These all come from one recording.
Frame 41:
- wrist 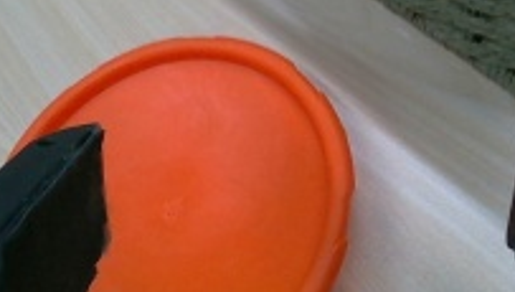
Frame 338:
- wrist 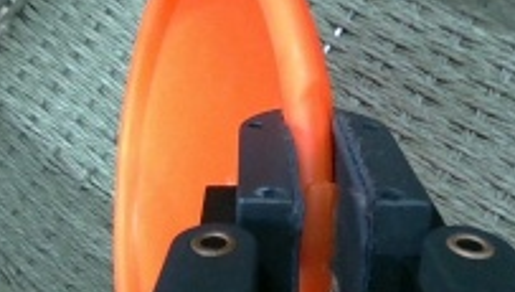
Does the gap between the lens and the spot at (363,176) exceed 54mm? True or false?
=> true
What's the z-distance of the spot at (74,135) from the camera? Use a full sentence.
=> Looking through the camera, the spot at (74,135) is about 297mm away.
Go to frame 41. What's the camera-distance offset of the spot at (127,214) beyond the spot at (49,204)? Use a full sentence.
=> The additional distance from the camera to the spot at (127,214), beyond the spot at (49,204), is 145mm.
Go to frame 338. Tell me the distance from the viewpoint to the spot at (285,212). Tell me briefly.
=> Measured from the camera, the spot at (285,212) is 77mm away.
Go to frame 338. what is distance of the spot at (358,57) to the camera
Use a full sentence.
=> The distance from the camera to the spot at (358,57) is 259mm.
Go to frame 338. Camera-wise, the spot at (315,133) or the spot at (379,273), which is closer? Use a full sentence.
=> Comparing the spot at (315,133) and the spot at (379,273), the smaller distance from the camera belongs to the spot at (379,273).
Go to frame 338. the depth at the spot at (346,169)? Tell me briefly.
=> The camera depth at the spot at (346,169) is 87mm.
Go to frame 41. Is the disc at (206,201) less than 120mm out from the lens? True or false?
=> false
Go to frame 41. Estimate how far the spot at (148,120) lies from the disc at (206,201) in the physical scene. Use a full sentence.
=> The actual distance between the disc at (206,201) and the spot at (148,120) is close to 45mm.
